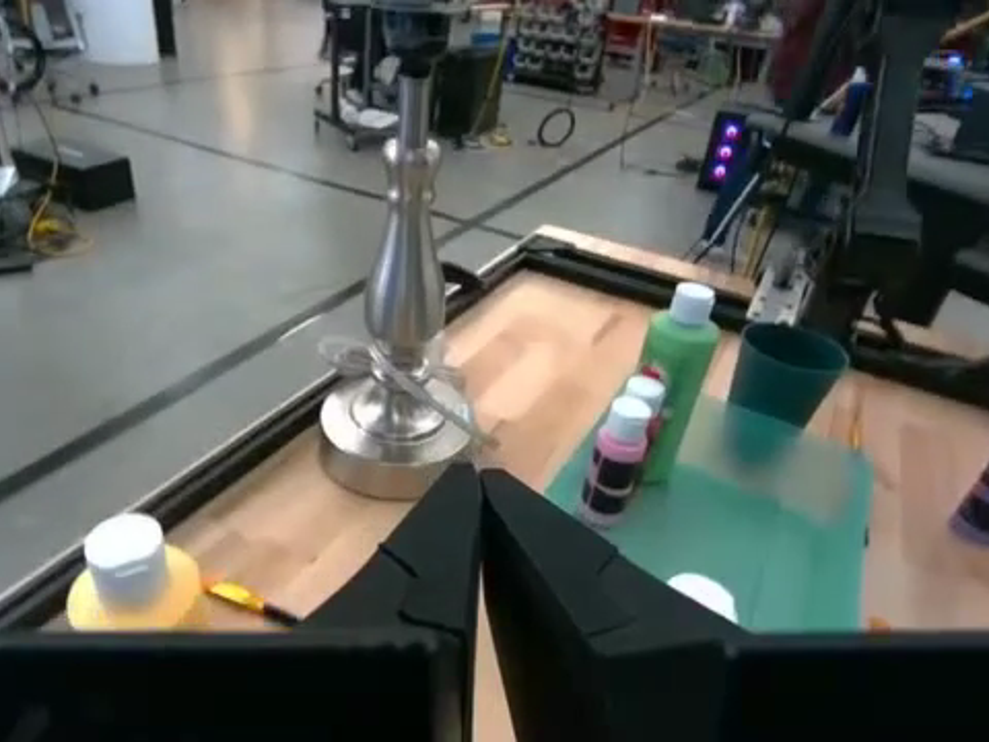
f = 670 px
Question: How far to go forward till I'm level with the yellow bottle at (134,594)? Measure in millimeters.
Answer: 102

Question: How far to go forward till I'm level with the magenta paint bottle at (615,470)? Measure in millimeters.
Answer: 296

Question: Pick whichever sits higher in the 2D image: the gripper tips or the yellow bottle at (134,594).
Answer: the gripper tips

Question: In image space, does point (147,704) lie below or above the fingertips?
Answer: below

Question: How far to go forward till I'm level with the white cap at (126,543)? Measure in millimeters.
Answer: 109

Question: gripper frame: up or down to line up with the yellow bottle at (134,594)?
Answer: down

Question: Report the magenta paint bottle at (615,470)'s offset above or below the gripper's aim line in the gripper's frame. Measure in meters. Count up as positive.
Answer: -0.152

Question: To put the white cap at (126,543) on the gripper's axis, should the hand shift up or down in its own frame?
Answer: down

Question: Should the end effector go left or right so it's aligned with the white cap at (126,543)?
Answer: left

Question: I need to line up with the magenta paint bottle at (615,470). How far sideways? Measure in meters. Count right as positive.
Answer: 0.119

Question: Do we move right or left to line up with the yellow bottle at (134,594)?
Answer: left

